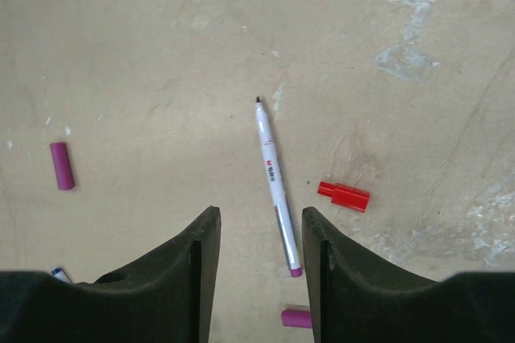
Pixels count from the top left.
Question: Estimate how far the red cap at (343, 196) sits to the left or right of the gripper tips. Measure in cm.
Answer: Around 5.3 cm to the right.

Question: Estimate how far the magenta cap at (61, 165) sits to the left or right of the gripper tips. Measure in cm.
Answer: Around 17.3 cm to the left.

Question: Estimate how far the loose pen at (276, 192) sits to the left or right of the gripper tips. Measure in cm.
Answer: Around 1.0 cm to the right.

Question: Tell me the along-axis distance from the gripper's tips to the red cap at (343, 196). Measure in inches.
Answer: The red cap at (343, 196) is 1.9 in ahead.

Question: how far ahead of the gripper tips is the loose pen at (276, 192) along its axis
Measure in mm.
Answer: About 62 mm along the axis.

